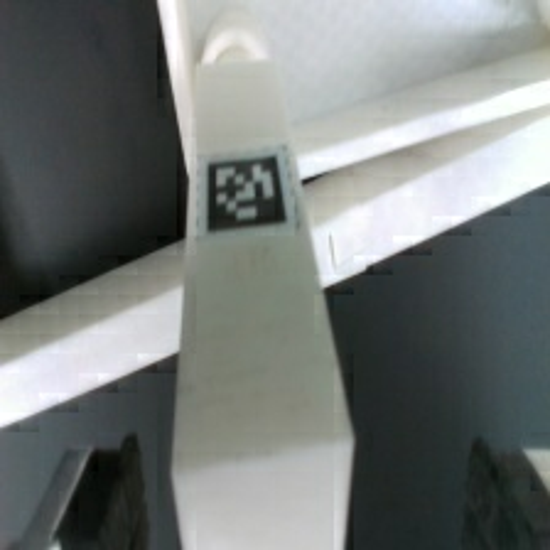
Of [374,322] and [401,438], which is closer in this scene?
[374,322]

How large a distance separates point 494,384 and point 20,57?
0.982 feet

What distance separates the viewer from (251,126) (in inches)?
4.86

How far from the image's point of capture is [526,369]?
10.43 inches

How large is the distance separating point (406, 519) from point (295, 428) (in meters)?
0.262

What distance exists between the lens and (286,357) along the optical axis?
76mm

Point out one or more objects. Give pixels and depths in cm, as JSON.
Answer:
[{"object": "tagged leg", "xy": [246, 295], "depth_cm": 8.4}]

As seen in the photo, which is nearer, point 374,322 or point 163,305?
point 163,305

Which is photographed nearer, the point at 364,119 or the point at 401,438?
the point at 364,119

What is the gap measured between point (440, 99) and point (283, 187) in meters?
0.117

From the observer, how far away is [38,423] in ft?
0.800

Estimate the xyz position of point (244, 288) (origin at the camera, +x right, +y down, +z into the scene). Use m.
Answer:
(-0.008, 0.002, 0.085)

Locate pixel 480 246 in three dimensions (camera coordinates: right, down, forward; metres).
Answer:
(0.121, -0.008, 0.235)

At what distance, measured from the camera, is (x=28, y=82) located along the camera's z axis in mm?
187

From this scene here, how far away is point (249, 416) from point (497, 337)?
238 mm

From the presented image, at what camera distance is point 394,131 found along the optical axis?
0.178 meters

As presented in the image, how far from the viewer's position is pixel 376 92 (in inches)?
7.88

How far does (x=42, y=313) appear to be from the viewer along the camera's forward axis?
0.212 meters
